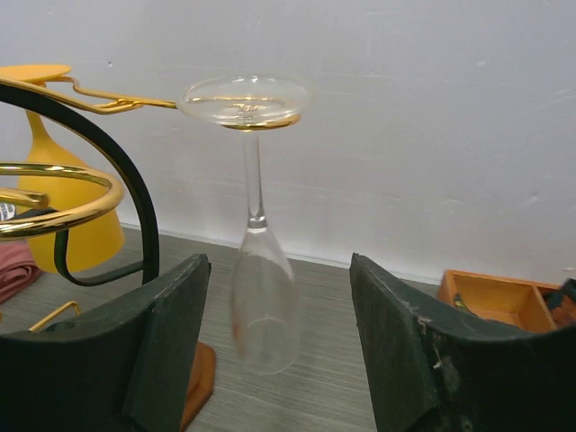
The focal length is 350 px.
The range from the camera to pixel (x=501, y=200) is 15.3in.
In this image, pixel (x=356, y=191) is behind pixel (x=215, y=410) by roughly 5.0in.
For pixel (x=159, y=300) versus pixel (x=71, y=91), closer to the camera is pixel (x=159, y=300).
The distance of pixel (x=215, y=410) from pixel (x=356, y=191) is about 11.1in.
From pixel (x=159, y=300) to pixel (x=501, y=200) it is 16.0in.
